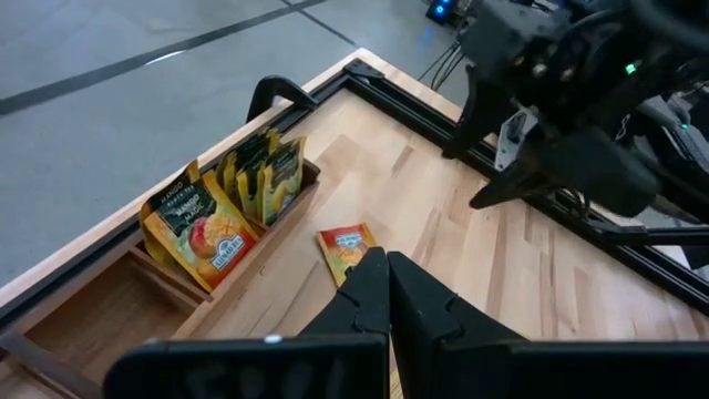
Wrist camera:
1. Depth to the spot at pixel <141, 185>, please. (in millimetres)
1261 mm
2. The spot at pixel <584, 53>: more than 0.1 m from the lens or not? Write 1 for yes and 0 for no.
1
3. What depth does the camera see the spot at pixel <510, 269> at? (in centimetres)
46.3 cm
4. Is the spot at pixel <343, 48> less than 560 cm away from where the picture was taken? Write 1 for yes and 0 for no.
1
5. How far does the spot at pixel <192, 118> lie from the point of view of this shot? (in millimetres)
1565 mm
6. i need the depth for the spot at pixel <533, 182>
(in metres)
0.256 m
